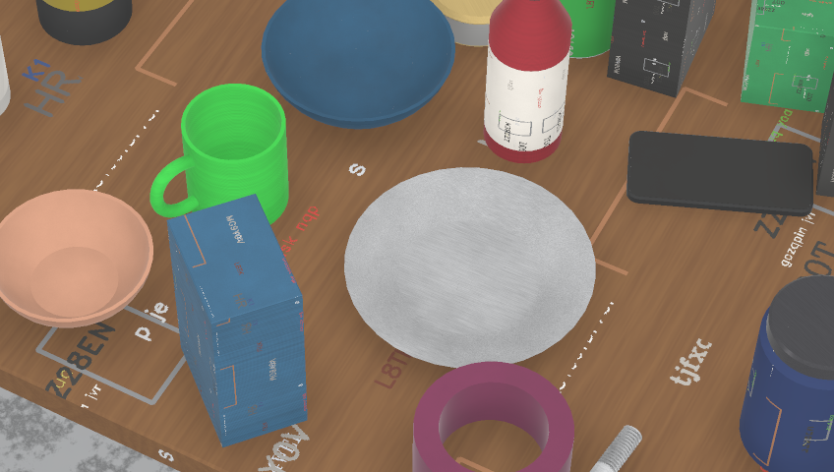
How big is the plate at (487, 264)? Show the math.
Actual size ~ 18.4 cm
Edges: (345, 275), (594, 257)
Size in pixels = sqrt((594 - 345)**2 + (275 - 257)**2) = 250 px
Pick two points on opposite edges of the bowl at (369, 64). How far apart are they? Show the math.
Actual size ~ 14.6 cm
Edges: (264, 64), (451, 64)
Size in pixels = 451 - 264 = 187 px
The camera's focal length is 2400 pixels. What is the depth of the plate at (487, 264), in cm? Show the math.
Depth = focal length * actual size / size in pixels = 2400 * 18.4 / 250 = 176.6 cm
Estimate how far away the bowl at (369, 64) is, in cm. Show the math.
Depth = focal length * actual size / size in pixels = 2400 * 14.6 / 187 = 187.4 cm
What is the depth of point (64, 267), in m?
1.780
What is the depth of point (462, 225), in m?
1.810
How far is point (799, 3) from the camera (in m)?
1.837
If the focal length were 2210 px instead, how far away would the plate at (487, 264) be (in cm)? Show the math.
Depth = focal length * actual size / size in pixels = 2210 * 18.4 / 250 = 162.7 cm
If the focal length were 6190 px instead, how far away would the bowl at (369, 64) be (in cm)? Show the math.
Depth = focal length * actual size / size in pixels = 6190 * 14.6 / 187 = 483.3 cm
